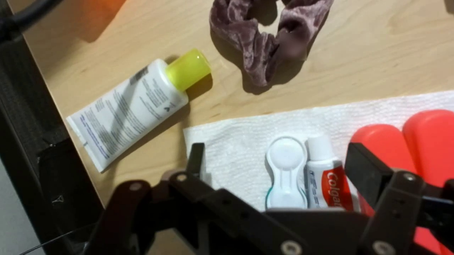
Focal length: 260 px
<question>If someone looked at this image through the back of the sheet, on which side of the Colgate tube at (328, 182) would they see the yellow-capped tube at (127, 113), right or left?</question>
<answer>right</answer>
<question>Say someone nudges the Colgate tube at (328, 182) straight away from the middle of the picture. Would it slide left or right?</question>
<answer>right</answer>
